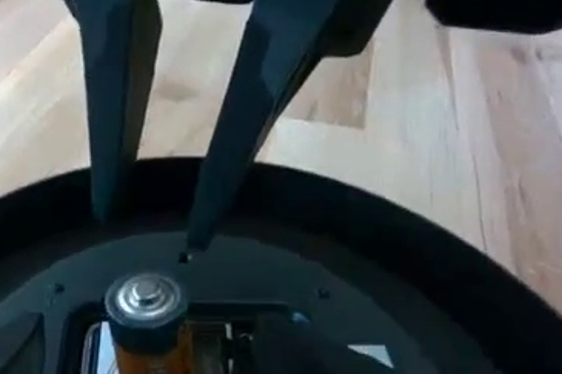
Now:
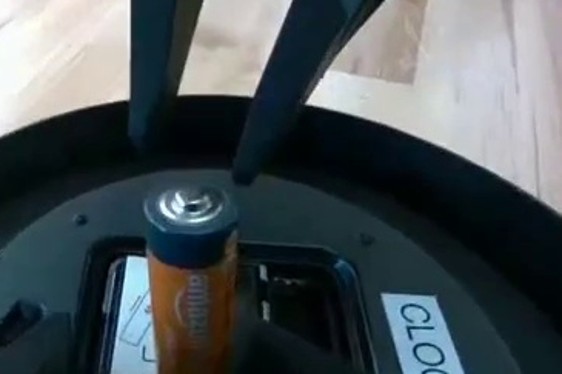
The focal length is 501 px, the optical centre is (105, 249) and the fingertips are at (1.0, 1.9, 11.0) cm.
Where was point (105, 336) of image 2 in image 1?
out of view
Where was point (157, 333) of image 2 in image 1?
out of view
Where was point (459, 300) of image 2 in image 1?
[406, 349]
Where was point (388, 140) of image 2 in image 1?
[339, 193]
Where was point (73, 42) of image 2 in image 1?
[44, 101]
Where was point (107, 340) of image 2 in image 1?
out of view
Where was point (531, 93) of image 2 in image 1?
[470, 130]
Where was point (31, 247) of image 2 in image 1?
[11, 317]
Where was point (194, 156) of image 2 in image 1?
[163, 213]
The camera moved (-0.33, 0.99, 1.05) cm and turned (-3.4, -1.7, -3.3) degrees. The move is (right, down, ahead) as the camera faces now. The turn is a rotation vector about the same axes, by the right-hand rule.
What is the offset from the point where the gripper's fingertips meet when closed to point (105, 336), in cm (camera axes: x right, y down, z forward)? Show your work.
Match in image 1: out of view, so can't triangulate
Depth ≈ 11.7 cm
Right of the camera = (x - centre x) · depth / focal length = (105 - 105) · 11.7 / 501 = 0.0 cm
Down from the camera = (y - centre y) · depth / focal length = (336 - 249) · 11.7 / 501 = 2.0 cm
Offset = (right, down, depth) - fingertips = (0.0, 2.0, 11.7) - (1.0, 1.9, 11.0) = (-1.0, 0.1, 0.7) cm
Would closing now pinch that exact spot? maybe
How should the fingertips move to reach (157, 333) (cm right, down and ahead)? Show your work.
Match in image 1: out of view, so can't triangulate
Depth ≈ 9.1 cm
Right of the camera = (x - centre x) · depth / focal length = (157 - 105) · 9.1 / 501 = 0.9 cm
Down from the camera = (y - centre y) · depth / focal length = (333 - 249) · 9.1 / 501 = 1.5 cm
Offset = (right, down, depth) - fingertips = (0.9, 1.5, 9.1) - (1.0, 1.9, 11.0) = (-0.1, -0.4, -1.9) cm
Would closing now pinch that exact spot? maybe
